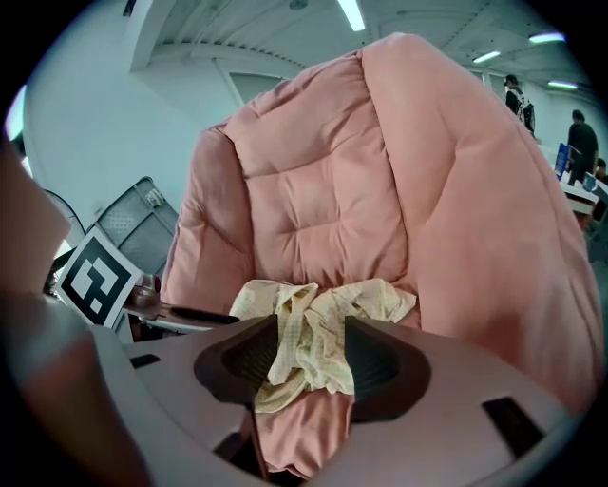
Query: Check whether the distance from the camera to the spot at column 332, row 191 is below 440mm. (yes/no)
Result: yes
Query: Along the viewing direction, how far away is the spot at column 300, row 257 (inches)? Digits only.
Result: 13.3
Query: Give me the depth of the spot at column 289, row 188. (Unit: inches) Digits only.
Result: 12.7
